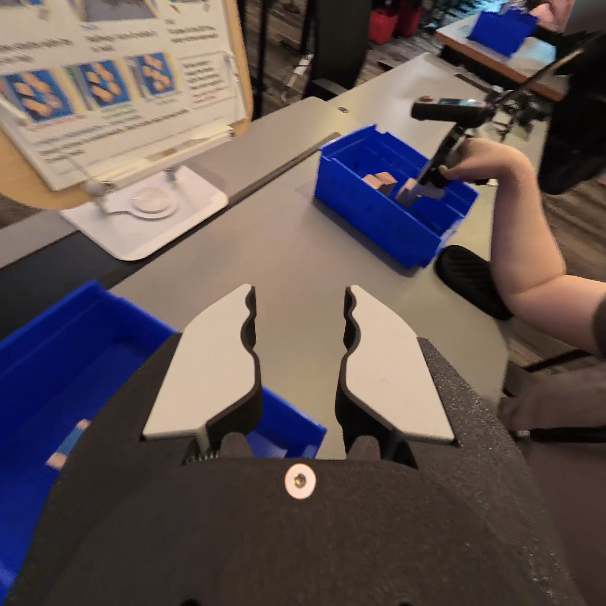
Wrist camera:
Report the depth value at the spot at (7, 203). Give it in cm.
~117.5 centimeters
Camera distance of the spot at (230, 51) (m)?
~0.342 meters
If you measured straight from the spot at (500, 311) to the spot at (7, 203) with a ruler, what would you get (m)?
~1.939 meters
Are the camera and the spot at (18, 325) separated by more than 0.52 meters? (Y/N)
N
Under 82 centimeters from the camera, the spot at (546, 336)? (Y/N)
N
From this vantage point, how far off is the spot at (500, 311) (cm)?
~49.7 centimeters
